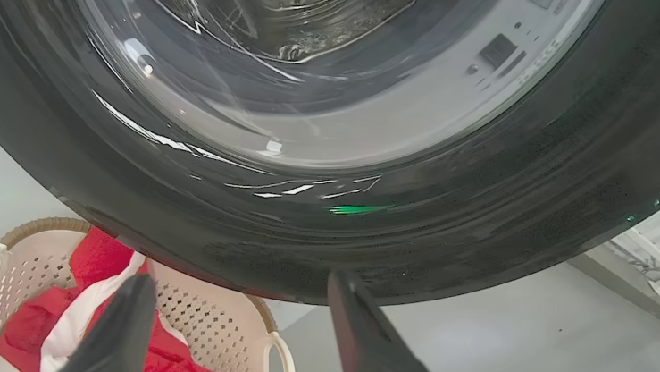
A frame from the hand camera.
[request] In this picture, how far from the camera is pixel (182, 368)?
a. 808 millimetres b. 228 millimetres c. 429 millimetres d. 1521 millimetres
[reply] c. 429 millimetres
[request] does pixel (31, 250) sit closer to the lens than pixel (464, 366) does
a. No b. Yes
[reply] b. Yes
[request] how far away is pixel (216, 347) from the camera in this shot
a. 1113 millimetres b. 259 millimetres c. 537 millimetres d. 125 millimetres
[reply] c. 537 millimetres
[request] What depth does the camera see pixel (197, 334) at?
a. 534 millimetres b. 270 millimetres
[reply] a. 534 millimetres
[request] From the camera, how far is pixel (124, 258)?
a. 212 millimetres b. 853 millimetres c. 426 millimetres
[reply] c. 426 millimetres
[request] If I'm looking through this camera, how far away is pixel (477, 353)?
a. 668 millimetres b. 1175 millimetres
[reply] b. 1175 millimetres
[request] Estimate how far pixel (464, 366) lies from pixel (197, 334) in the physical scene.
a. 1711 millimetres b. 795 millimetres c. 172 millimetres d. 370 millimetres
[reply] b. 795 millimetres
